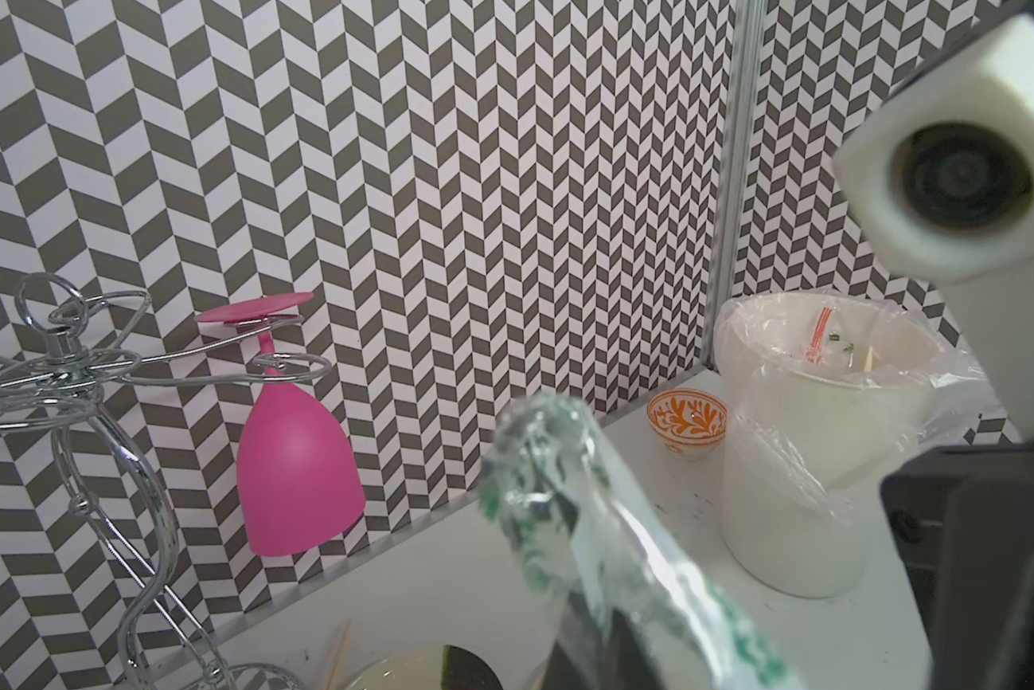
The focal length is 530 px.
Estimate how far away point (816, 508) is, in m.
0.444
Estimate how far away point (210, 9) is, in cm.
38.0
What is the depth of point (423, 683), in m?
0.459
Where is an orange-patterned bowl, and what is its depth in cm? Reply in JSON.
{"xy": [684, 413], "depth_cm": 72.3}
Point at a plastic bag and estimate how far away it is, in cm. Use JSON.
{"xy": [849, 382], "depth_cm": 42.1}
